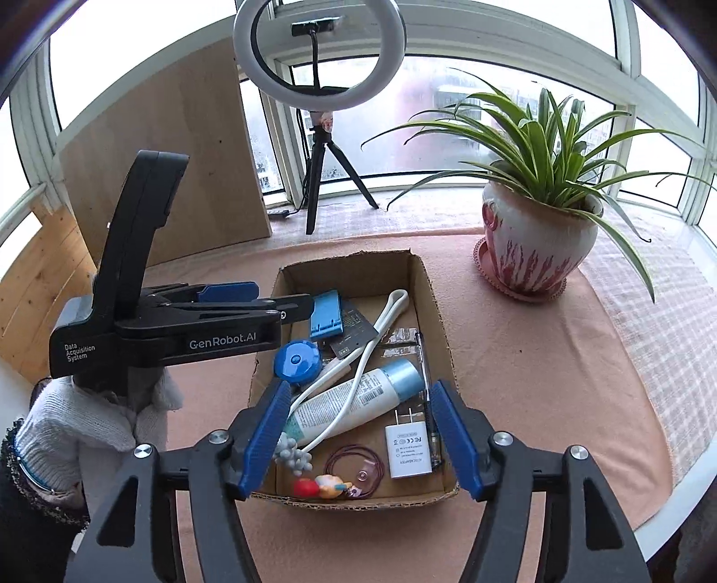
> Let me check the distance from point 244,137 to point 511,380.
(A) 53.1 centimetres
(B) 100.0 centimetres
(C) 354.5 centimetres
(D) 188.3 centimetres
(A) 53.1 centimetres
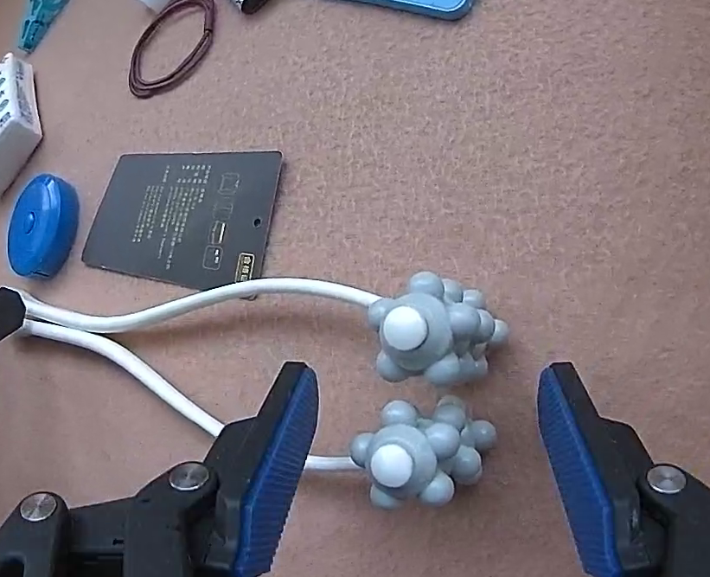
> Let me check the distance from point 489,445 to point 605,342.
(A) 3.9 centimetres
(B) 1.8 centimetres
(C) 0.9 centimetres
(A) 3.9 centimetres
